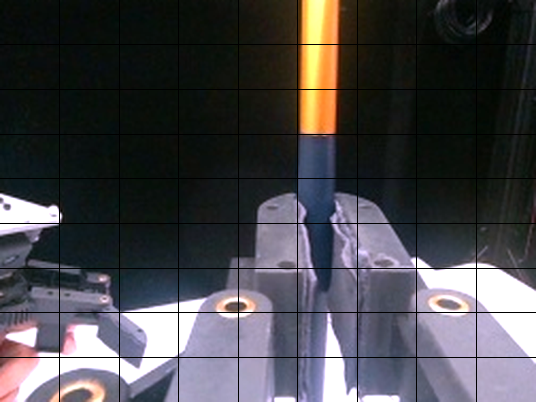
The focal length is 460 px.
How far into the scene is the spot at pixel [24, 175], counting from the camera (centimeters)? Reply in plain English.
The spot at pixel [24, 175] has a depth from the camera of 104.8 centimeters.
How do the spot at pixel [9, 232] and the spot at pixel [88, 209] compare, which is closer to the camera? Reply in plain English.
When the spot at pixel [9, 232] and the spot at pixel [88, 209] are compared by distance to the camera, the closer is the spot at pixel [9, 232].
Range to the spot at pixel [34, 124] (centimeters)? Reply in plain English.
The spot at pixel [34, 124] appears at a camera distance of 102.0 centimeters.
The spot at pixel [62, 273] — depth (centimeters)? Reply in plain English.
The depth of the spot at pixel [62, 273] is 30.6 centimeters.
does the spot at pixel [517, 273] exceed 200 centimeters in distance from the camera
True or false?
False
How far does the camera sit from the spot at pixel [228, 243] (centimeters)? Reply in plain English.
The estimated depth of the spot at pixel [228, 243] from the camera is 123.3 centimeters.
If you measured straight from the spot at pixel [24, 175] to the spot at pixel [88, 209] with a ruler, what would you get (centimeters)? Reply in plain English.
The actual distance between the spot at pixel [24, 175] and the spot at pixel [88, 209] is close to 15.6 centimeters.
